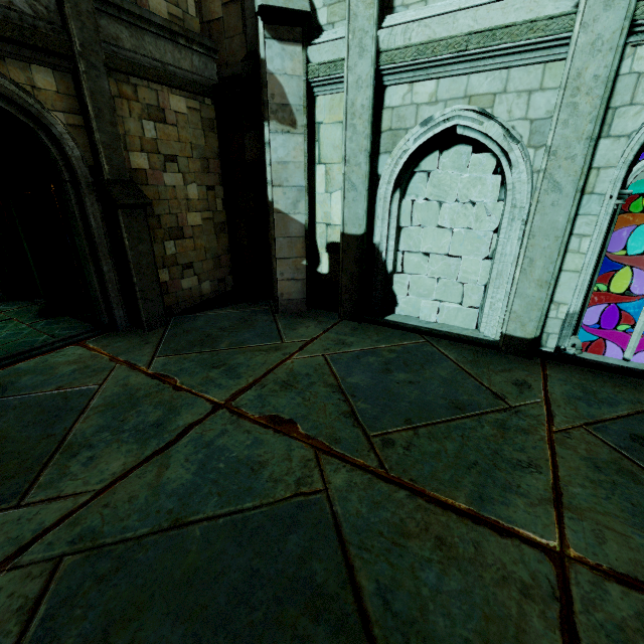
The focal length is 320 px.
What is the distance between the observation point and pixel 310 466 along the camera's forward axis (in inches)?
142

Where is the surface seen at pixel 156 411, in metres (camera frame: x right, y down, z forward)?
(-2.32, 1.25, 4.50)

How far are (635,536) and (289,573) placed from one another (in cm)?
310

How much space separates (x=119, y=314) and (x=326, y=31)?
700 cm

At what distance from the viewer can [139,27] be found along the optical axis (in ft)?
20.2

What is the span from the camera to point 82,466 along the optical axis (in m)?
3.61

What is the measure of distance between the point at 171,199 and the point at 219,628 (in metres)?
7.47

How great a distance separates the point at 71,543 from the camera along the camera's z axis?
2824mm

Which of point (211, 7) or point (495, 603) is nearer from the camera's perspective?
point (495, 603)

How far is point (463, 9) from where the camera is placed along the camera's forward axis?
4867 millimetres

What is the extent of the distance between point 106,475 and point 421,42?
7.57 meters

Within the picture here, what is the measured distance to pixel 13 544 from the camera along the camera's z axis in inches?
111

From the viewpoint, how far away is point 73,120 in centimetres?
559

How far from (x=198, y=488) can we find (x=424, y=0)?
7.88 meters

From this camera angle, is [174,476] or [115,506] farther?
[174,476]

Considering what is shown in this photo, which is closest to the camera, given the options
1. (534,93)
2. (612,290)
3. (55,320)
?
(534,93)

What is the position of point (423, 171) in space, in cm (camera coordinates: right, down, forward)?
(204, -304, 650)

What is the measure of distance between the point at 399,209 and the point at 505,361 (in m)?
3.66

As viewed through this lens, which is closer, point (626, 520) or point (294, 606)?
point (294, 606)

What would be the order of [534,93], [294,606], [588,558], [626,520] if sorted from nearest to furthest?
[294,606]
[588,558]
[626,520]
[534,93]

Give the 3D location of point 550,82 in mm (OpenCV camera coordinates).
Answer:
(3430, -3596, 4824)

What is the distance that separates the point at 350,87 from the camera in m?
5.91

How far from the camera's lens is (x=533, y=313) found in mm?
5629
